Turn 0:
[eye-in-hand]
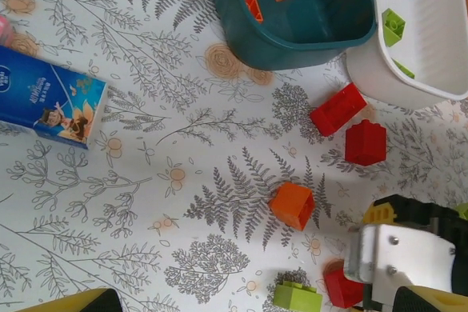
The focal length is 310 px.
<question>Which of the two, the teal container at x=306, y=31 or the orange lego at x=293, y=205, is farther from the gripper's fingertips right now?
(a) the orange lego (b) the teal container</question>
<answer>b</answer>
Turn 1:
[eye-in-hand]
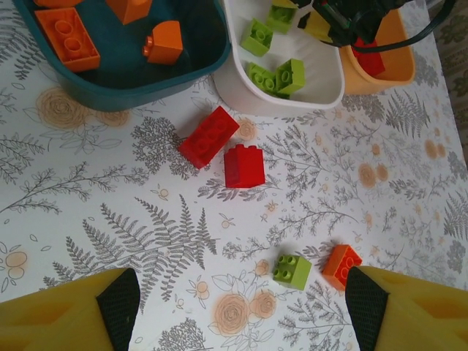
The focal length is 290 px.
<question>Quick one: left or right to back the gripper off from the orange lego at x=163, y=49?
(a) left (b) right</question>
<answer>b</answer>
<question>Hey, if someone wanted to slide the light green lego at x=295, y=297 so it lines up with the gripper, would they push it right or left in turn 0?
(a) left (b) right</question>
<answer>a</answer>
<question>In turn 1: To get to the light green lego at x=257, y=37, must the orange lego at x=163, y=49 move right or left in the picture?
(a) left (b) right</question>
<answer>b</answer>
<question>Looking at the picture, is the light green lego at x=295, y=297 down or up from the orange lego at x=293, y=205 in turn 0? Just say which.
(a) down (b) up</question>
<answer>a</answer>
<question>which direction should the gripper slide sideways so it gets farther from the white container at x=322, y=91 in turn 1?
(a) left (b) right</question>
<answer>a</answer>
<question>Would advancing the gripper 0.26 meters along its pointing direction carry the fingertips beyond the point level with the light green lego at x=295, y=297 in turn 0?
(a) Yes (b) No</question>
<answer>a</answer>
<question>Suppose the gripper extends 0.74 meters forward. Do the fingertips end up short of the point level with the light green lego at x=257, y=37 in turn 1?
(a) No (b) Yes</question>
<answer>a</answer>
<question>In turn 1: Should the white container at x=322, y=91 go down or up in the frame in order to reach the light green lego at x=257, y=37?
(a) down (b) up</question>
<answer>b</answer>
